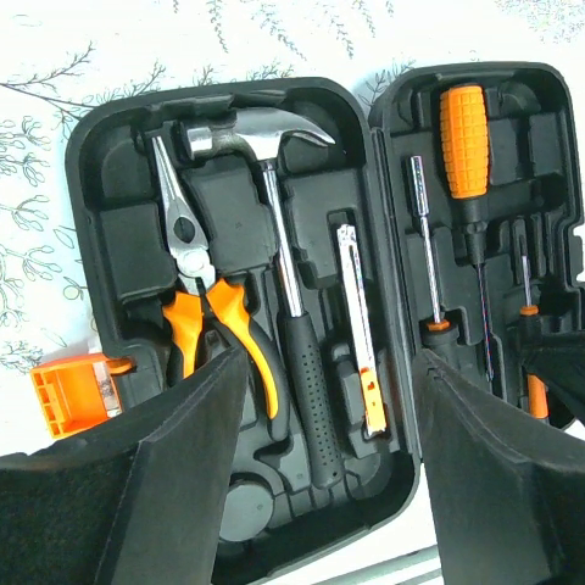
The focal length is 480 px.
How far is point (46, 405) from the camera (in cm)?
21.8
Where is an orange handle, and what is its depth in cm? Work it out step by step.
Position in the image: (462, 115)
Edges: (460, 87), (470, 196)
Span in pixels = sqrt((470 - 460)^2 + (196 - 87)^2) = 109 px
Actual span: about 6.1 cm
Distance from the camera = focal length * actual span / span in pixels = 480 * 6.1 / 109 = 26.9 cm
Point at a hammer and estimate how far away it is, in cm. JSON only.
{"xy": [256, 131], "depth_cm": 22.5}
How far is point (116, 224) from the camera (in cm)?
20.3
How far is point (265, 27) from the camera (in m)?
0.245
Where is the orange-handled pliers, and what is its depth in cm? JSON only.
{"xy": [185, 238], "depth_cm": 22.3}
